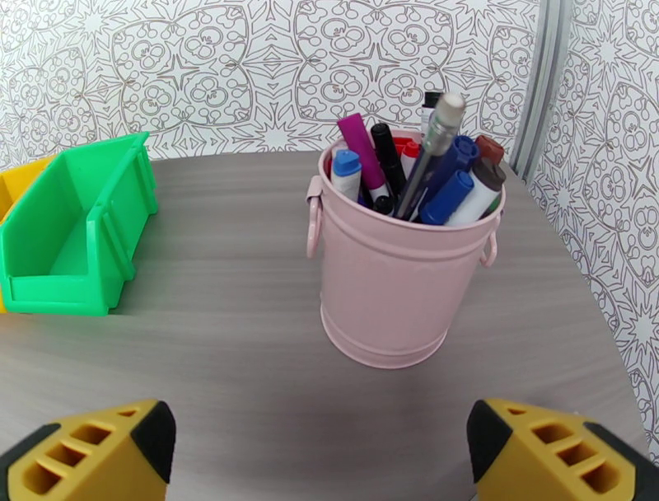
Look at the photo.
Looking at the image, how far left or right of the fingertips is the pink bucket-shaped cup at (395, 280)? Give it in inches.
right: 1.1 inches

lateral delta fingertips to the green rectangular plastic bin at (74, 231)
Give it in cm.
left: 27.4 centimetres

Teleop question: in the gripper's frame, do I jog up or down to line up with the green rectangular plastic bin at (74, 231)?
down

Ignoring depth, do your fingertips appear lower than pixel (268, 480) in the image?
no

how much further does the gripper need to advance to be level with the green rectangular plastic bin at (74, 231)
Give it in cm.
21.8 centimetres

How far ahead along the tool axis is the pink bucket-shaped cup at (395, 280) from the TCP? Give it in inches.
3.0 inches

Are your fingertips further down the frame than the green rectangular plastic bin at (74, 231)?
yes

